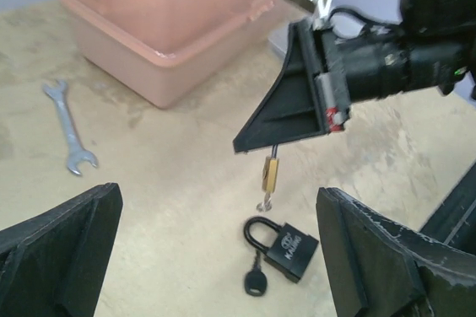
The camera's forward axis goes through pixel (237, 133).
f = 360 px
Q1. Give the position of the small key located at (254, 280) in the camera frame (x right, y down, z forward), in inches.
A1. (0.8, 6.5, 16.2)

Q2. Assuming camera axes x right, y down, z forward, what's the position vector of the padlock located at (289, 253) with respect to the gripper fingertips, in inches?
A2. (2.7, 4.5, 10.6)

